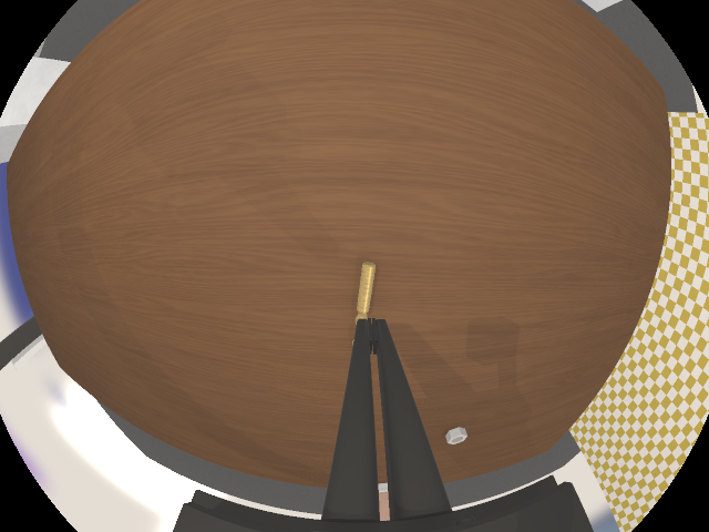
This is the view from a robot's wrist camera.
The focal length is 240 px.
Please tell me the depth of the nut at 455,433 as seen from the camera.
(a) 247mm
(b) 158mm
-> (a) 247mm
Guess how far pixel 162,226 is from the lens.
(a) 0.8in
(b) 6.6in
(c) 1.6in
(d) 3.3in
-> (b) 6.6in
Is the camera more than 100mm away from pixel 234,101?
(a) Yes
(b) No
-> (a) Yes
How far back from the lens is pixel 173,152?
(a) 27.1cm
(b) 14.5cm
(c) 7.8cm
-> (b) 14.5cm
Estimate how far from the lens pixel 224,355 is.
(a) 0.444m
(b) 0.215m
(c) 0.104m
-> (b) 0.215m
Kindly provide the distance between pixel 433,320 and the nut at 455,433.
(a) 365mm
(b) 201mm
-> (b) 201mm
